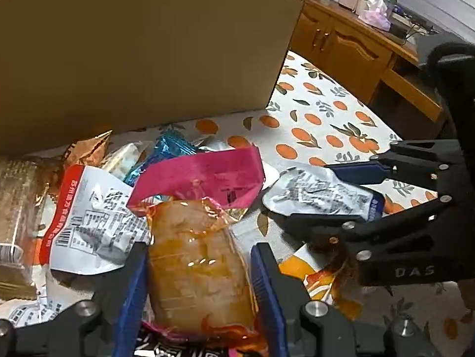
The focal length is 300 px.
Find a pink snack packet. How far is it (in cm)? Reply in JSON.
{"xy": [229, 177], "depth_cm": 12.3}
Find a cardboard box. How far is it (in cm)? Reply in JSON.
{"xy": [37, 53], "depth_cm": 15.2}
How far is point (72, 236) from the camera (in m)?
0.147
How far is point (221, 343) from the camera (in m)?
0.088
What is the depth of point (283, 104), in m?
0.327
